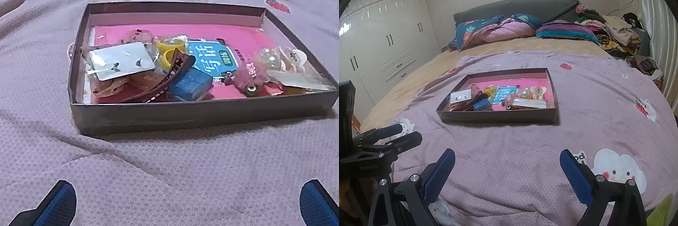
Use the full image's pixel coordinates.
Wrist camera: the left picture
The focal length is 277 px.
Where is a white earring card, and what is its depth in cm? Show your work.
Location: (120, 60)
Edges: (86, 68), (149, 54)
Size in the image = sqrt((149 - 86)^2 + (68 - 54)^2) = 65 px
True size ≈ 7.0 cm
Distance = focal length * true size / size in the image = 277 * 7.0 / 65 = 29.8 cm
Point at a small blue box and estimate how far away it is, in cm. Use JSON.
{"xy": [189, 86], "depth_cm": 27.9}
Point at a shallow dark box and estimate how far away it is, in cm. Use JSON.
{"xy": [205, 116], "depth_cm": 26.3}
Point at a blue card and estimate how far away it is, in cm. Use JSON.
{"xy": [213, 58], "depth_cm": 36.7}
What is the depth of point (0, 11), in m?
0.381
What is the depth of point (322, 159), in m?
0.266
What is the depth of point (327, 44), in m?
0.461
